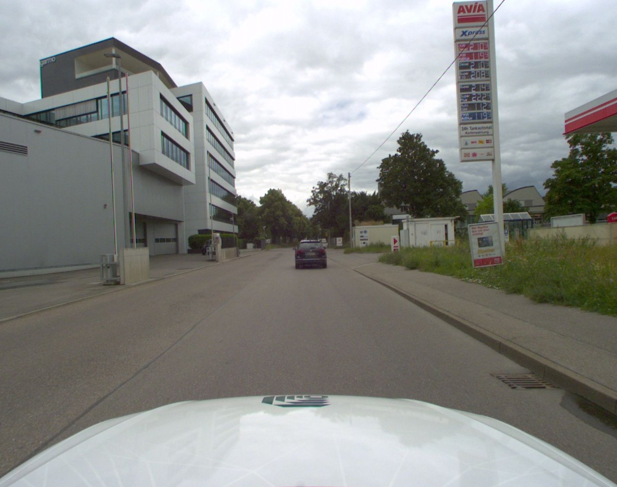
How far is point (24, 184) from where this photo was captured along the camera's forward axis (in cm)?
2399

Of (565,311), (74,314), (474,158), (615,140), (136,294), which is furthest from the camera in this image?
(615,140)

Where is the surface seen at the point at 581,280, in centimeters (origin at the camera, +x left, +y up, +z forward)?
(-495, -66, 767)

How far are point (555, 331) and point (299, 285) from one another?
8.97 metres

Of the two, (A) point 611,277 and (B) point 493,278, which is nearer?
(A) point 611,277

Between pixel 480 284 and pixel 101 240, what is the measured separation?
2720cm

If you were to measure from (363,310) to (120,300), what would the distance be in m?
6.95

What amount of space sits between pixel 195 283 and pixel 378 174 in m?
40.6

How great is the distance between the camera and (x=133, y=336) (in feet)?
22.6

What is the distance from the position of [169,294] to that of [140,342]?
6.28 meters

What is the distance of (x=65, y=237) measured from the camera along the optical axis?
26482 mm

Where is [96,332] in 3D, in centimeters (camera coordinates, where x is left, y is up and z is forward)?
(387, -159, 718)

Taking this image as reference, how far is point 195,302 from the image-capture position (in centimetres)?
1080

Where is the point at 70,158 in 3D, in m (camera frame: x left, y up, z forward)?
(16.43, 5.80, 27.07)

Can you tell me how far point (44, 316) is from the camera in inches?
352

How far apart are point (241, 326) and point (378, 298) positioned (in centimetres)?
413

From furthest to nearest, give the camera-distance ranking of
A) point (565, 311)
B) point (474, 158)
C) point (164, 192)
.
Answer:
point (164, 192), point (474, 158), point (565, 311)

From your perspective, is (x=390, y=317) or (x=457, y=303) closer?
(x=390, y=317)

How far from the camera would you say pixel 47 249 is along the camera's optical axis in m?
25.2

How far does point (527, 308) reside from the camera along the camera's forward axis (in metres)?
7.51

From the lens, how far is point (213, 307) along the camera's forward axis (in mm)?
9725

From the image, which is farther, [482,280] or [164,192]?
[164,192]

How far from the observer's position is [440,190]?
163 feet
